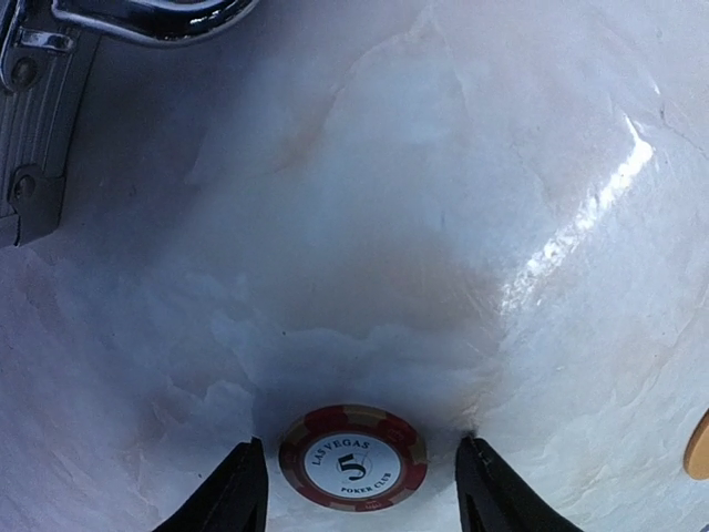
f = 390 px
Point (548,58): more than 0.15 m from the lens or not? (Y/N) N
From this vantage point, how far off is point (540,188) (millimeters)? Around 74 mm.
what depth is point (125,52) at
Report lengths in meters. Its depth is about 0.070 m.
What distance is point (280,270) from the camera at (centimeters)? About 8.3 cm.
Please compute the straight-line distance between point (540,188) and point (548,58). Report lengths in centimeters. Somewhere around 2.8 cm.
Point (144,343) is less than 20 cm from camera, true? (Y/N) Y
